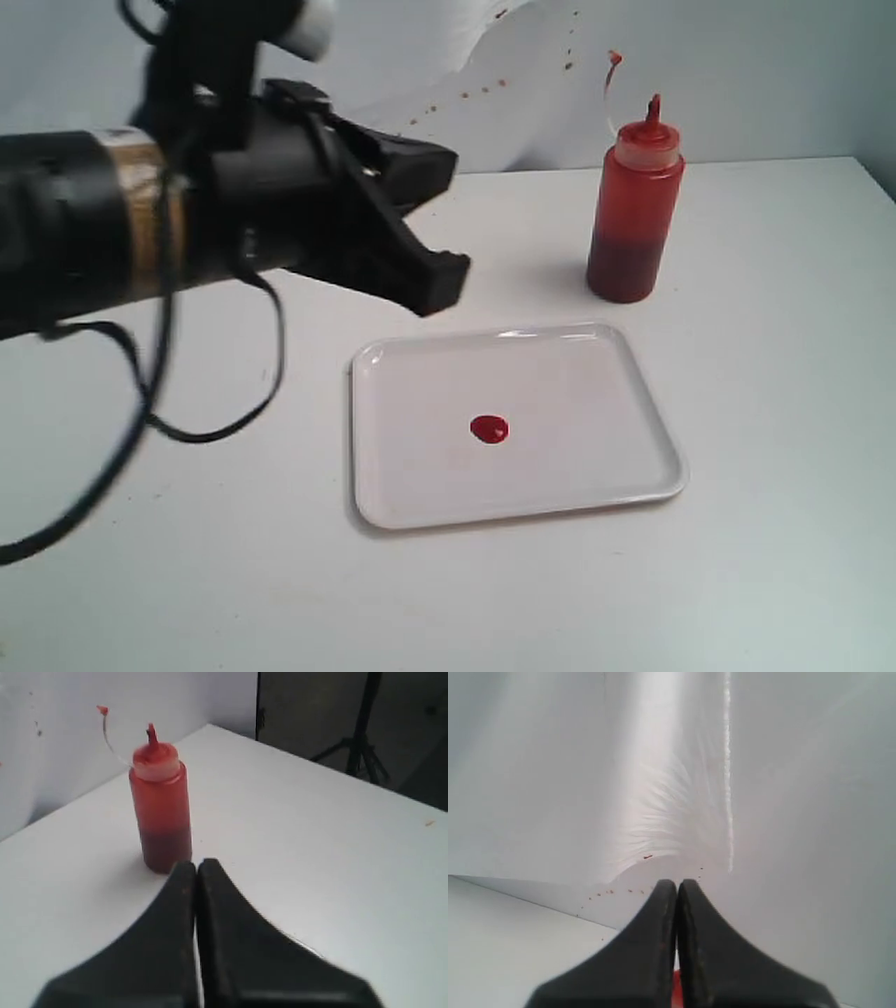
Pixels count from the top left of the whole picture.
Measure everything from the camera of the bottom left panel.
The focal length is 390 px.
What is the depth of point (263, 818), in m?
0.595
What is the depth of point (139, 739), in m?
0.716
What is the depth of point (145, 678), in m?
0.668
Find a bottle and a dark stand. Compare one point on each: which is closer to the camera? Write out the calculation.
Bottle: pixel (160, 813), depth ~ 43.4 cm
Dark stand: pixel (371, 699), depth ~ 137.9 cm
Comparison: 43.4 < 137.9
Closer: bottle
